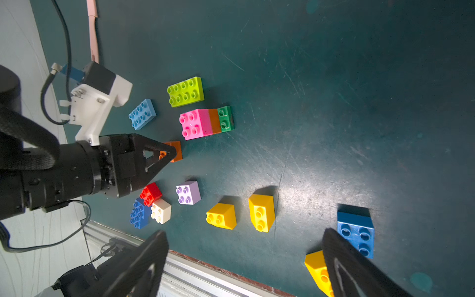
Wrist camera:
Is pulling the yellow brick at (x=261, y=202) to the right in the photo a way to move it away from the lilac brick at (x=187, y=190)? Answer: yes
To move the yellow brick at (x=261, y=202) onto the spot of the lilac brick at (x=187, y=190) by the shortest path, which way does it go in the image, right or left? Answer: left
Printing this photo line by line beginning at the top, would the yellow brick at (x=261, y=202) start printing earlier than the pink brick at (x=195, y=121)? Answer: no
